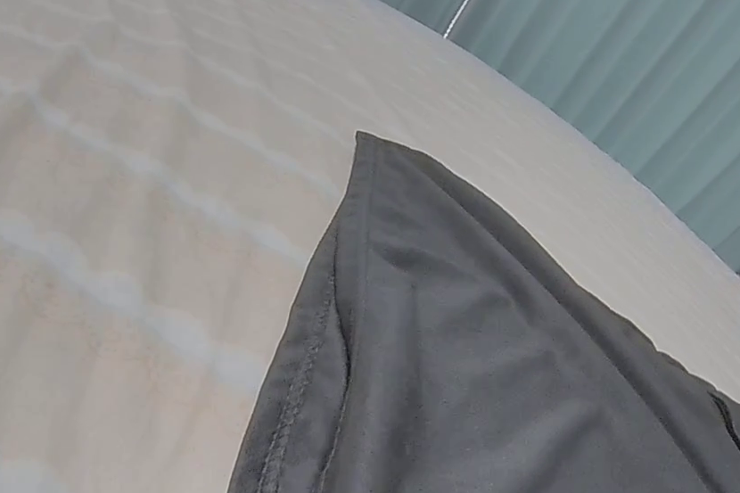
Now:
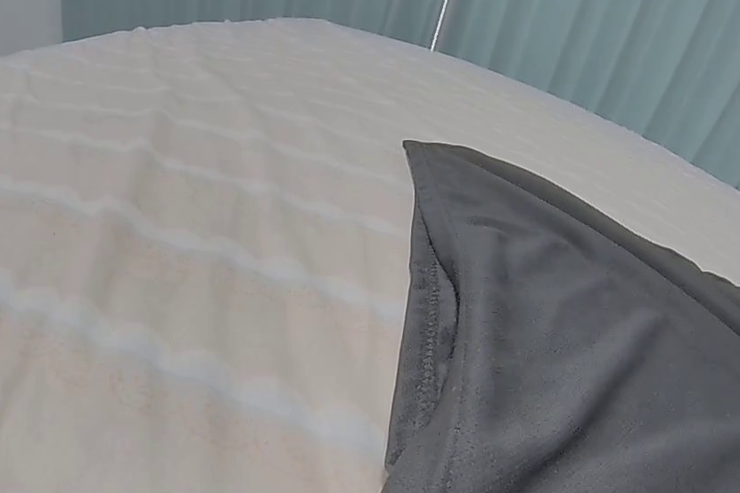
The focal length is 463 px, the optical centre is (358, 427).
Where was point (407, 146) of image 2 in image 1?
[358, 139]
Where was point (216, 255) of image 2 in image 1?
[41, 259]
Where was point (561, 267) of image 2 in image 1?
[491, 328]
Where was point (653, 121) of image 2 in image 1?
[650, 163]
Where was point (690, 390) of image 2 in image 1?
out of view
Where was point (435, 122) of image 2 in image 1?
[407, 116]
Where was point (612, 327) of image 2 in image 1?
[524, 429]
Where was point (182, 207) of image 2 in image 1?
[33, 181]
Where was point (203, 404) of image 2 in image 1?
out of view
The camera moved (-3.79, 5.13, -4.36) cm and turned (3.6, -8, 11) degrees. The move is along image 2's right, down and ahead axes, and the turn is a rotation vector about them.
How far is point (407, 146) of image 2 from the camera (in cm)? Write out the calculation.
Same point in image 1: (358, 139)
Lens distortion: too large to triangulate
Estimated depth ≈ 36.9 cm
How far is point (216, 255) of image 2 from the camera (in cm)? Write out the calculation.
Same point in image 1: (41, 259)
Lens distortion: too large to triangulate
Estimated depth ≈ 21.0 cm
